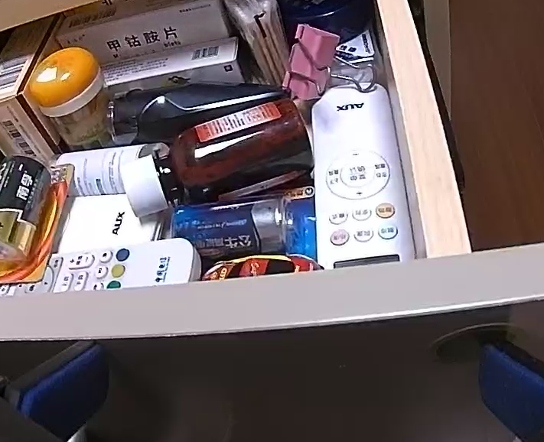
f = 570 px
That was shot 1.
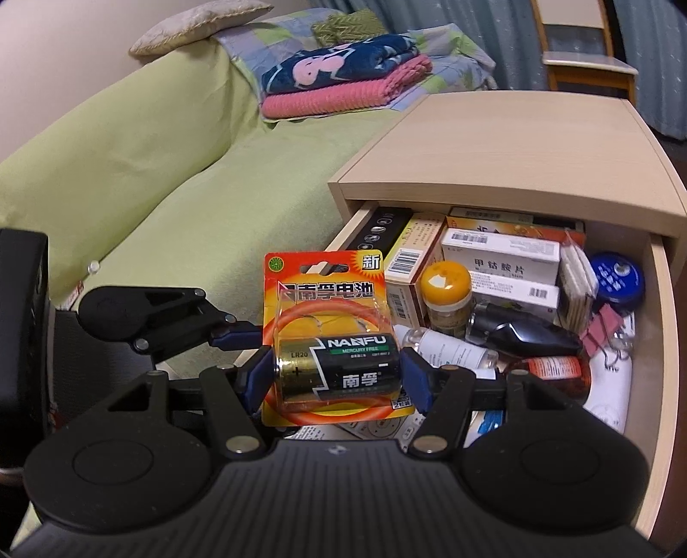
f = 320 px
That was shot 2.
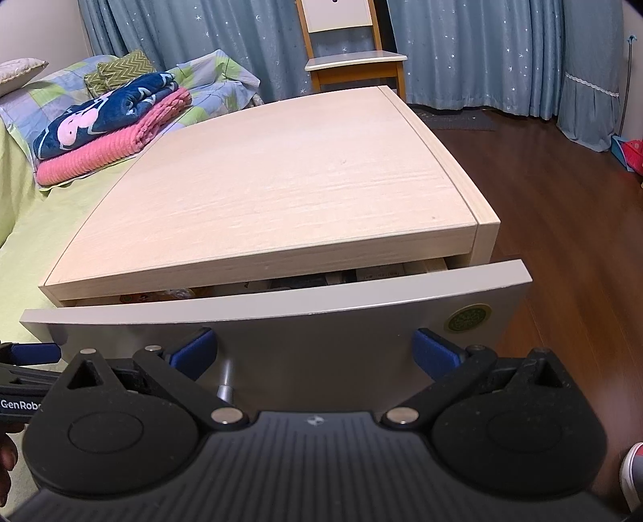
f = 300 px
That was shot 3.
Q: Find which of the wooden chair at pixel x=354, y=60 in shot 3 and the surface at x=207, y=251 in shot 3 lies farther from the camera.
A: the wooden chair at pixel x=354, y=60 in shot 3
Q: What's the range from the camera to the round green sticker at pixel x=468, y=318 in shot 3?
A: 111 mm
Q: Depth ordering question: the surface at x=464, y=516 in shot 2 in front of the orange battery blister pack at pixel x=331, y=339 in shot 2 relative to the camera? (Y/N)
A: Y
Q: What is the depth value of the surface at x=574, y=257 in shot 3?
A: 662 mm
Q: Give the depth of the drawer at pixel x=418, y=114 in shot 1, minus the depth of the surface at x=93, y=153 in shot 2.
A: -402 mm
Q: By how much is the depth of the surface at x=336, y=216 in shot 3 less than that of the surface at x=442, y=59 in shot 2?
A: 855 mm
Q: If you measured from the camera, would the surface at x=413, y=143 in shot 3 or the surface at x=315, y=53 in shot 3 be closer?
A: the surface at x=413, y=143 in shot 3
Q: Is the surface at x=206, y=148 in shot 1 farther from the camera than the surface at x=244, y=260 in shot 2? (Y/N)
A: N
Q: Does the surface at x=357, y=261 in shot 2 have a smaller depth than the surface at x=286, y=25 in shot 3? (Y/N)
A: Y
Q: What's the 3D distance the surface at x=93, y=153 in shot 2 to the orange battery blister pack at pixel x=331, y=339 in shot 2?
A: 902 mm
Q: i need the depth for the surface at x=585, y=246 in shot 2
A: 224 mm
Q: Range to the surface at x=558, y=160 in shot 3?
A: 1016 mm
